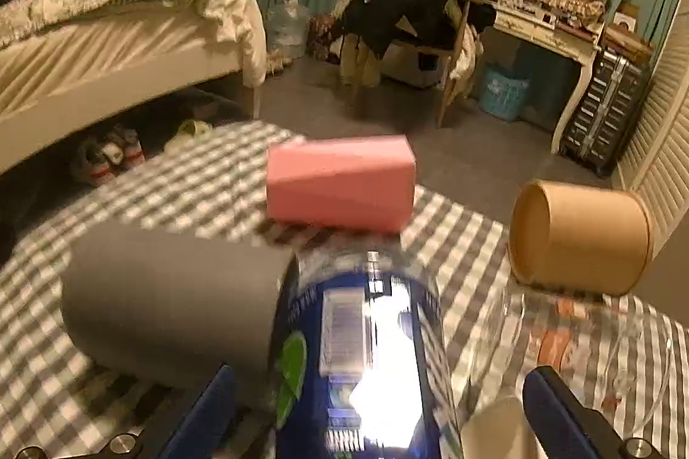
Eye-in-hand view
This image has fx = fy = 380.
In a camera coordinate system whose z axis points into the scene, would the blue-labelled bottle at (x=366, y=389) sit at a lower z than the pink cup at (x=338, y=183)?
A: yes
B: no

A

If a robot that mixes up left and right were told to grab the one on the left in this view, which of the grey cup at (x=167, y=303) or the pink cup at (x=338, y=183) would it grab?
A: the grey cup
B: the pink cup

B

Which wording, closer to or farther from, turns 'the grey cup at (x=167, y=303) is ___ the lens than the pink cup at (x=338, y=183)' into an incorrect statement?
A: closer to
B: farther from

B

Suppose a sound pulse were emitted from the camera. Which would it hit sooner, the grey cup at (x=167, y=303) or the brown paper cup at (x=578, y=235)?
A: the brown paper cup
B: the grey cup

B

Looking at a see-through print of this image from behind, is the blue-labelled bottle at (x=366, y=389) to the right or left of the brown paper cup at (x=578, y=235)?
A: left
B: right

B

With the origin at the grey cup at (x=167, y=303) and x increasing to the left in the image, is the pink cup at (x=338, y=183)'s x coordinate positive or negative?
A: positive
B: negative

B

